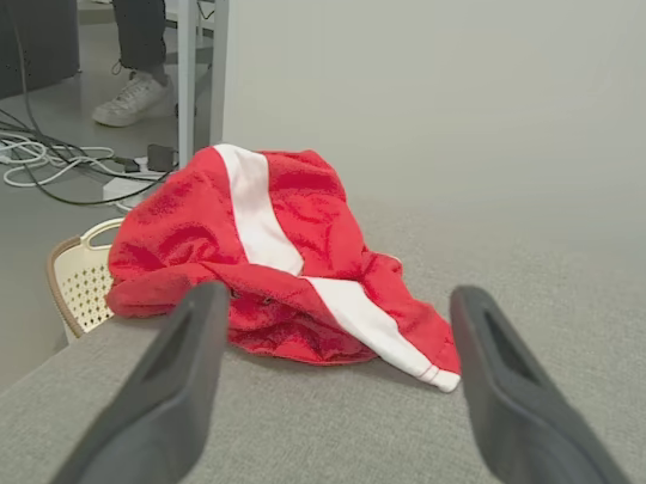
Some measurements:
Question: The spot at 23,471 is it farther from camera than the spot at 66,183? Write 1 for yes and 0 for no.
Answer: 0

Question: Tell me the distance from the viewpoint to the spot at 595,296.
Answer: 0.435 meters

Question: Work out how far the spot at 26,290 is from the camera's viewpoint.
Answer: 1.146 meters

Question: The spot at 445,246 is it farther from camera than the spot at 235,16? Write 1 for yes and 0 for no.
Answer: 0

Question: Camera-to-spot at 139,326 range?
Answer: 0.371 meters

